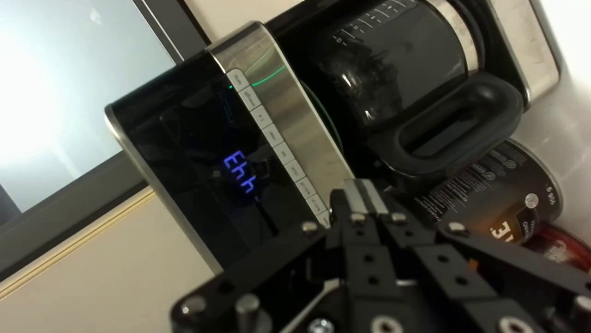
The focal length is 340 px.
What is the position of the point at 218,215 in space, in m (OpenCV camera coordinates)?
(-0.061, 0.036, 0.261)

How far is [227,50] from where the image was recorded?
0.845 feet

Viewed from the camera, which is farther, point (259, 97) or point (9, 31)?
point (9, 31)

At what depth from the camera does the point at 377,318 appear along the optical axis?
2.89 inches

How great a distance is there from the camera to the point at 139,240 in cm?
50.2

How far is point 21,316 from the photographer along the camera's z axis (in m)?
0.477

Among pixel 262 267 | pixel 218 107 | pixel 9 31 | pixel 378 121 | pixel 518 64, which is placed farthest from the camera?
pixel 9 31

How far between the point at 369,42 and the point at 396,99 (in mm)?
62

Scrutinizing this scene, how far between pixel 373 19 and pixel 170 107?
0.716ft

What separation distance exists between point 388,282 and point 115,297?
0.524 m

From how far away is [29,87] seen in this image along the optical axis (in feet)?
1.988

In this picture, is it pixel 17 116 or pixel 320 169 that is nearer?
pixel 320 169

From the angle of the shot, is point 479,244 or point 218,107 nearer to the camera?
point 479,244

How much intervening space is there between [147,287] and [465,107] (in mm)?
485

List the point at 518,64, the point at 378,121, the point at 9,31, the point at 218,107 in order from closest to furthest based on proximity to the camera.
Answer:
the point at 218,107
the point at 378,121
the point at 518,64
the point at 9,31

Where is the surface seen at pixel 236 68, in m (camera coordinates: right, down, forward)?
(-0.046, -0.075, 0.254)

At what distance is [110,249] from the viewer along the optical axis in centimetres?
49.5

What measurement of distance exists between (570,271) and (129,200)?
56.4cm

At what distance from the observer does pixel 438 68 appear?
0.338 meters

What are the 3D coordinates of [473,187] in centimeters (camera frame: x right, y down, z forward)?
(20.8, 2.3, 40.0)

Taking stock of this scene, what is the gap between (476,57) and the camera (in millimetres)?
363

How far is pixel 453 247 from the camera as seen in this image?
0.106m

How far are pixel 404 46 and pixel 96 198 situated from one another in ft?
1.697
